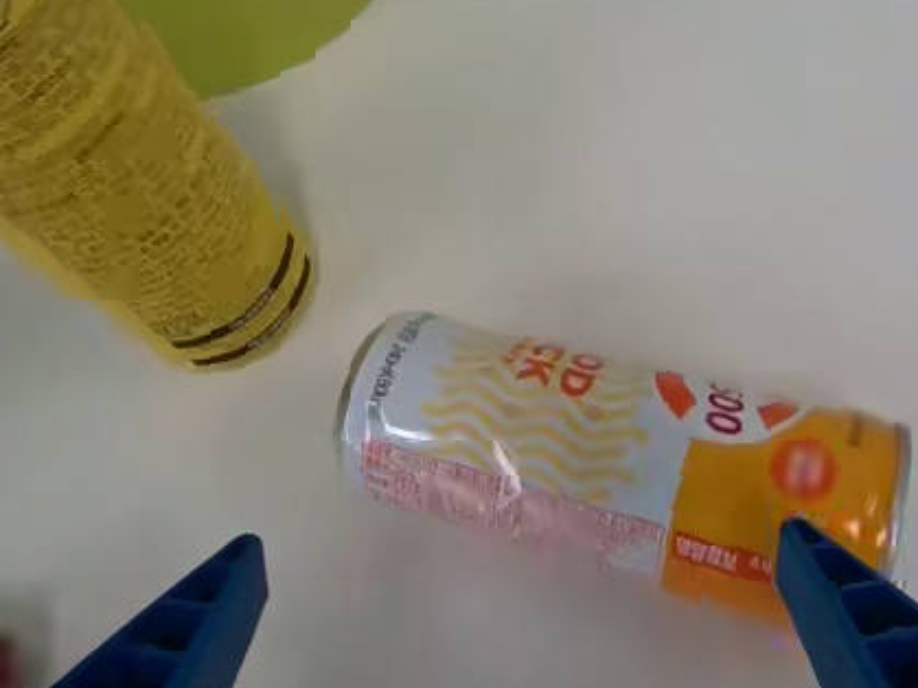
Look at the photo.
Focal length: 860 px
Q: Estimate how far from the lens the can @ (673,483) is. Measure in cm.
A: 18.9 cm.
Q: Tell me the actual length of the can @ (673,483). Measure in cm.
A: 13.1 cm.
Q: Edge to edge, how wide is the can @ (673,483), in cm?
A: 4.7 cm.
